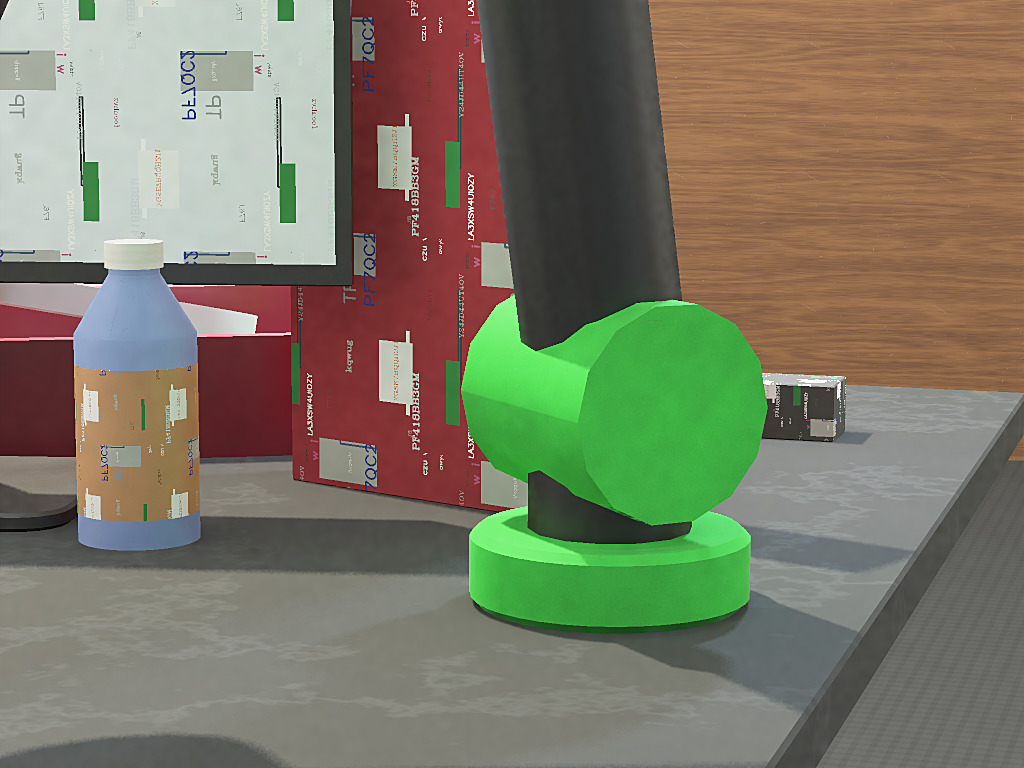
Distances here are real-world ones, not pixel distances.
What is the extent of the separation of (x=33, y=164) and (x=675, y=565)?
1.534 ft

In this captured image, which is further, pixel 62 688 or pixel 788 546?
pixel 788 546

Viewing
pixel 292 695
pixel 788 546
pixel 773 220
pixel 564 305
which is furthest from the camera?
pixel 773 220

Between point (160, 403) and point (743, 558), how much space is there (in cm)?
31.7

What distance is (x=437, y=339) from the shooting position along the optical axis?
1340 millimetres

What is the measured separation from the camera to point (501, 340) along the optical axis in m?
1.114

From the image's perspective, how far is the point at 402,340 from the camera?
1356 mm

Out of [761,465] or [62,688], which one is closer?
[62,688]

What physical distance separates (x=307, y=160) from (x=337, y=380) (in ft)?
0.466

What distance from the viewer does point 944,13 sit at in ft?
16.738

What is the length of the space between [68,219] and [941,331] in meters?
4.042

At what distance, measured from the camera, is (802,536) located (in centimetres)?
126.8

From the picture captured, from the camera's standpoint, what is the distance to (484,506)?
133.3 cm

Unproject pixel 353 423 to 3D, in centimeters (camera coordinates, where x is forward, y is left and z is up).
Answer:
(138.6, 9.0, -2.3)

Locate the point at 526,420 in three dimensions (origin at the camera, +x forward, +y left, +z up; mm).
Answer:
(1084, -6, -16)

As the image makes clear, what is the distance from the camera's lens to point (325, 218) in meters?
1.316

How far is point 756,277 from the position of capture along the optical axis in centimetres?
523.0

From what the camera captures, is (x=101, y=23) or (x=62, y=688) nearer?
(x=62, y=688)

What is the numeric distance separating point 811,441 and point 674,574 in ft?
1.671

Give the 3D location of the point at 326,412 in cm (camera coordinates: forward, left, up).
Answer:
(139.8, 10.7, -1.6)

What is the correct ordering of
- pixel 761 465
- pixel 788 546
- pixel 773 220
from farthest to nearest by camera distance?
pixel 773 220, pixel 761 465, pixel 788 546

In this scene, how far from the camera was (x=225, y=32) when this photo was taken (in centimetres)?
130.6

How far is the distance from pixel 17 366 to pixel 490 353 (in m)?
0.453
